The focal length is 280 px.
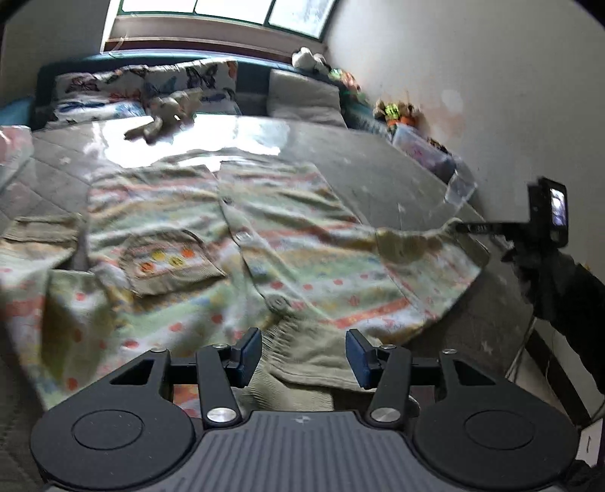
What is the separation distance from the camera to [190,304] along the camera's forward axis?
0.20 m

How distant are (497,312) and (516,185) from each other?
1.48m

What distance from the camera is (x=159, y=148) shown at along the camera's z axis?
1.210 feet

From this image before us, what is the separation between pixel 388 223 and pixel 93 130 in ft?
1.78

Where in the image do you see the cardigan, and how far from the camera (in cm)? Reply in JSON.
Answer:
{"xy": [234, 242], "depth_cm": 27.3}

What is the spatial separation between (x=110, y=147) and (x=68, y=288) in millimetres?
301

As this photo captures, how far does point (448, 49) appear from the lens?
135.3 cm

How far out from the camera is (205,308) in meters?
0.20

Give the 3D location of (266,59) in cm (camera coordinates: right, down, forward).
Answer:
(-29.7, -159.5, 172.9)

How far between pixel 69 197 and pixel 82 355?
0.22 m

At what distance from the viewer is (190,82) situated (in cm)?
128.1

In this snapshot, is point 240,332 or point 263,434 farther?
point 240,332

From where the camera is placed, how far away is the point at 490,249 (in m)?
0.50

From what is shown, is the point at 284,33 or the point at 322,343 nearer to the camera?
the point at 322,343

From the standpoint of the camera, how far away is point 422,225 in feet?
1.46

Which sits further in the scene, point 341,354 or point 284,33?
point 284,33

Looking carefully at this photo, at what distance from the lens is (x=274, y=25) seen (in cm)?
192.2

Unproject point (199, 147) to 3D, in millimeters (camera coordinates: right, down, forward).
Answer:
(-170, -192, 403)
